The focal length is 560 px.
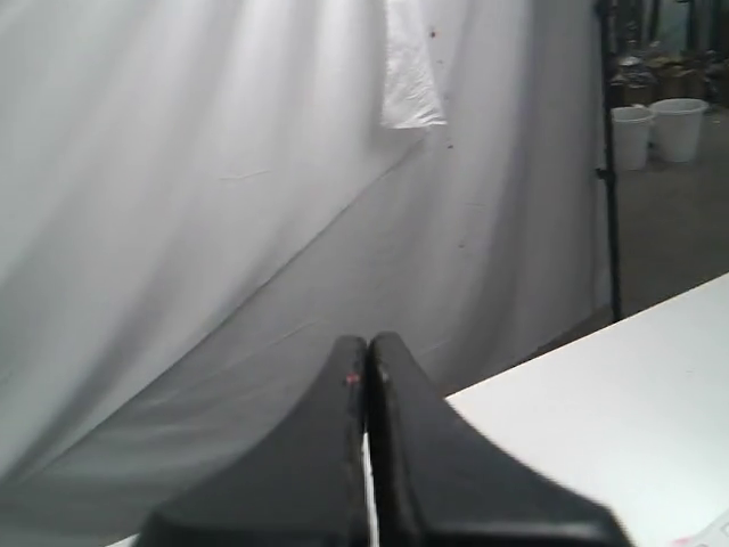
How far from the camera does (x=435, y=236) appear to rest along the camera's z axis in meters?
1.368

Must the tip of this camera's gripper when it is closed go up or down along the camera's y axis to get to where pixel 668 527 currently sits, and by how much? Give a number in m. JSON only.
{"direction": "down", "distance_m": 0.239}

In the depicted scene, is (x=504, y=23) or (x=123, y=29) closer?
(x=123, y=29)

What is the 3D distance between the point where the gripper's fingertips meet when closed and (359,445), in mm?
40

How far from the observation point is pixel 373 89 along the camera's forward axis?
1164 millimetres

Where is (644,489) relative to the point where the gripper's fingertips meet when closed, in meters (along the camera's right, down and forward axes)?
(0.291, 0.219, 0.469)

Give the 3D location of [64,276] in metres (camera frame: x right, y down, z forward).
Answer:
(-0.507, 0.048, 0.962)

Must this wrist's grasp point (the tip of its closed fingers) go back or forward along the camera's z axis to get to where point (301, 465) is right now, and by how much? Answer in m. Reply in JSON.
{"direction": "back", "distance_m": 0.051}

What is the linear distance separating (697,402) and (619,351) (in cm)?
12.0

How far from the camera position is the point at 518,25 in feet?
4.325

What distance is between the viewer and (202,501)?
2.39 inches

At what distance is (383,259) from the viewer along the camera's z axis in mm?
1307

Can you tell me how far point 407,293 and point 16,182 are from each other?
83.9cm

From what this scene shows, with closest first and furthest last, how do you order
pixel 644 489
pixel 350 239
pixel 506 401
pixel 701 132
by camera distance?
pixel 644 489
pixel 506 401
pixel 350 239
pixel 701 132

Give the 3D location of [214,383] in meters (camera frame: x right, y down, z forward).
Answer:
(-0.311, 0.285, 1.185)

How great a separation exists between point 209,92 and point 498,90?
0.697 meters

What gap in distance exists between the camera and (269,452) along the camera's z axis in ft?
0.238

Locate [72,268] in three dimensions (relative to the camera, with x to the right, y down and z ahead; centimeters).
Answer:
(-49.5, 3.4, 96.4)

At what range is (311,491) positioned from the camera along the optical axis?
0.202 feet

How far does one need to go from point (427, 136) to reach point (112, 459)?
3.094 feet

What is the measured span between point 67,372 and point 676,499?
958mm

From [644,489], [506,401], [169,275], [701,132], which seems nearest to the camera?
[644,489]

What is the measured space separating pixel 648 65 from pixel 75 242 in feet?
11.863

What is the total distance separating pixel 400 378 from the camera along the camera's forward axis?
0.096 meters

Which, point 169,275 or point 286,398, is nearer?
point 169,275

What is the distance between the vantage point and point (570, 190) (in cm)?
159.2

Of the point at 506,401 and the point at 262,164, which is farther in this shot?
the point at 262,164
